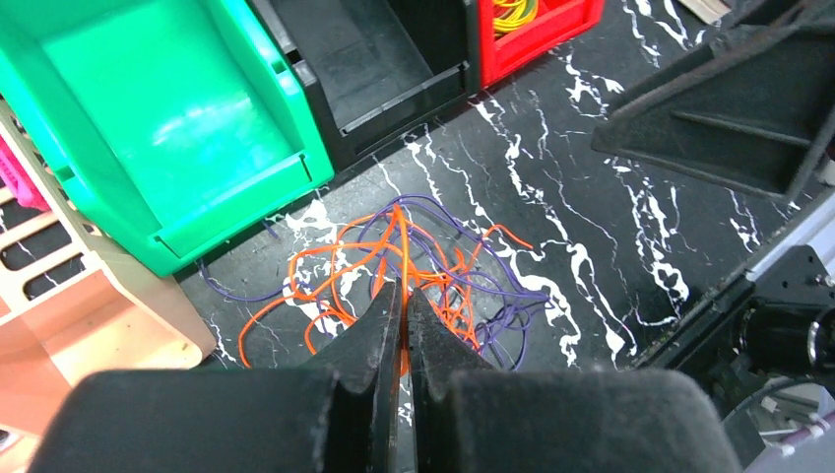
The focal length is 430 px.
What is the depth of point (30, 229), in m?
0.26
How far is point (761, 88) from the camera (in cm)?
15.9
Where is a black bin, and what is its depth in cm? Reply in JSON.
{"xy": [381, 54], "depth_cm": 31.6}
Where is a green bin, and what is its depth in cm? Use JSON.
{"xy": [152, 91], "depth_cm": 27.7}
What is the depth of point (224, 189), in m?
0.28
